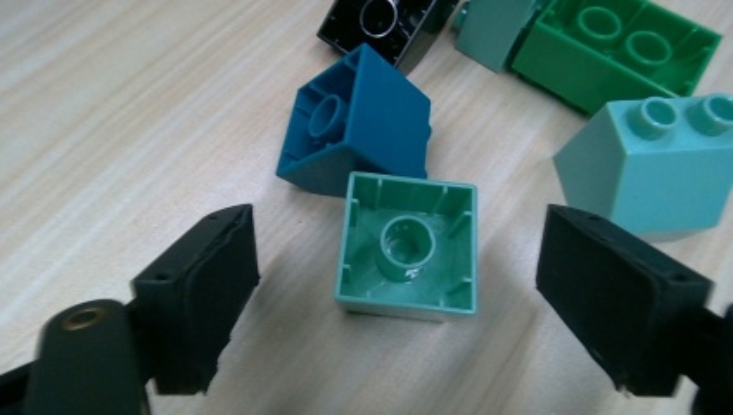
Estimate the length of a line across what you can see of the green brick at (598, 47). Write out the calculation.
Actual size ~ 4.7 cm
Endpoints: (540, 18), (690, 93)
Size in the image = sqrt((690 - 540)**2 + (93 - 18)**2) = 168 px
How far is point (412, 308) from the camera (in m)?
0.09
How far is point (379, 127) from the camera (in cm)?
9.6
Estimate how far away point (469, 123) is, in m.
0.13
